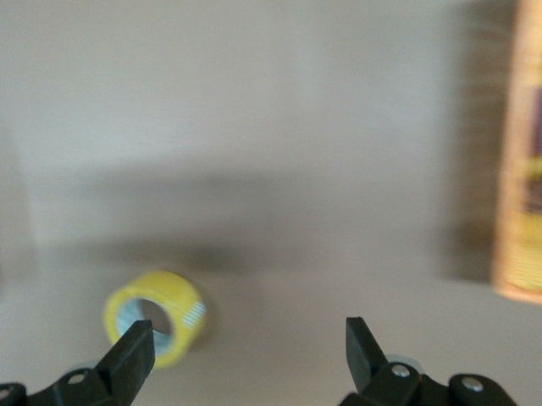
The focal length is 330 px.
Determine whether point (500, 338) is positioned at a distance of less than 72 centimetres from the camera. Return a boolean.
True
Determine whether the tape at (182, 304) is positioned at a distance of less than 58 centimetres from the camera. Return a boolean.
True
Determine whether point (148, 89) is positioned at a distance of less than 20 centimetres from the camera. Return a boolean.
False
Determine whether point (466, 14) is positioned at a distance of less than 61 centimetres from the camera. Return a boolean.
True
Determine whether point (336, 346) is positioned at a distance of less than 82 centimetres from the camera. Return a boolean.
True
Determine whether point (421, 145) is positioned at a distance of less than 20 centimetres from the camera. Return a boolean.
False
